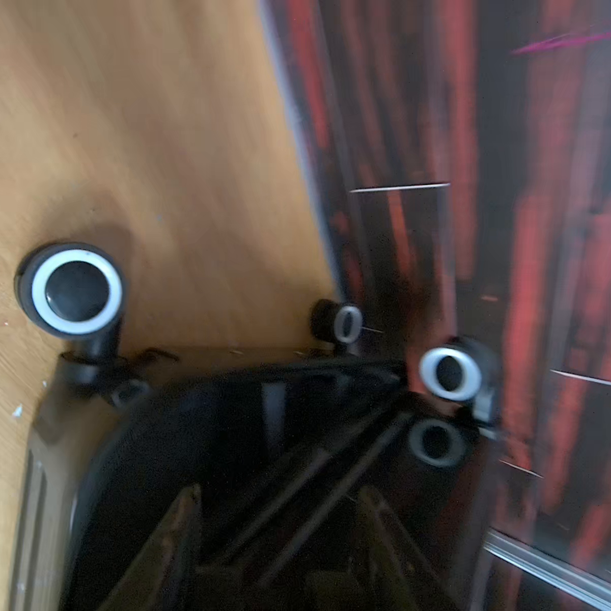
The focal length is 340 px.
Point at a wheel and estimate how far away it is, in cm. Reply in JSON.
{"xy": [68, 276], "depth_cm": 22.1}
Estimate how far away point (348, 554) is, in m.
0.255
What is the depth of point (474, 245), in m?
0.361
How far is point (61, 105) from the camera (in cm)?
23.2
